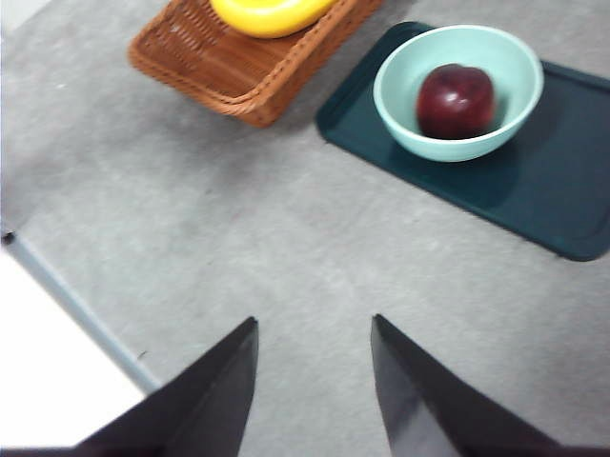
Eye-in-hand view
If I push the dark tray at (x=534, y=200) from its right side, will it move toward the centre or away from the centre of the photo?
toward the centre
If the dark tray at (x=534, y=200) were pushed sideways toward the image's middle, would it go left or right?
left
